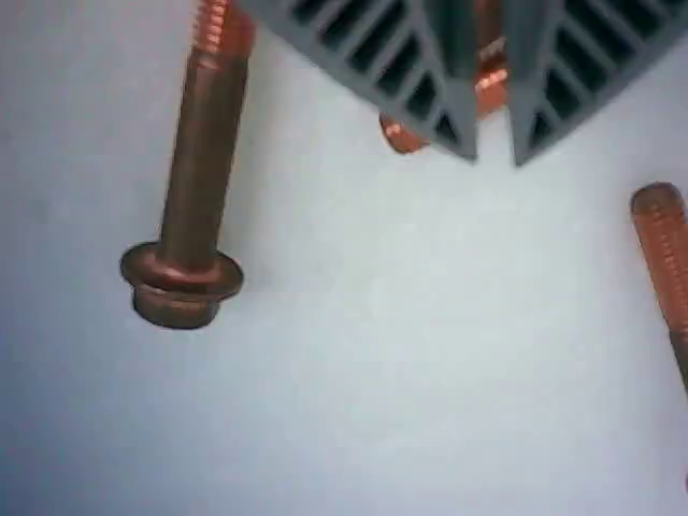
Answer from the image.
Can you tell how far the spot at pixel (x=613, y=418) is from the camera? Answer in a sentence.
I'd estimate 14.9 centimeters.
